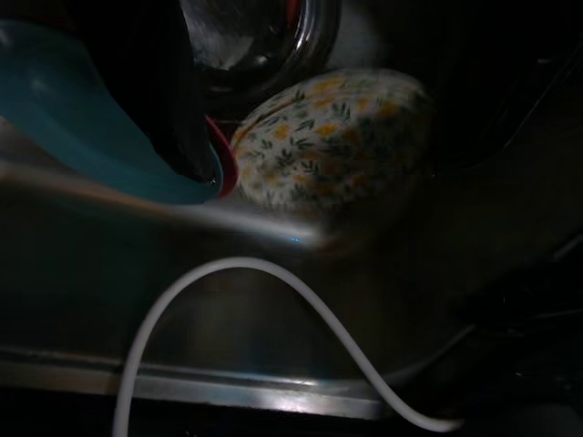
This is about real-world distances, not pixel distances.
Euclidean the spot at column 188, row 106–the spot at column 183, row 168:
1.7cm
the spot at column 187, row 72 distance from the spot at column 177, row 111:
0.9cm
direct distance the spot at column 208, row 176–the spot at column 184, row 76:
3.3cm
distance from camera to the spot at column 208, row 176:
10.5cm
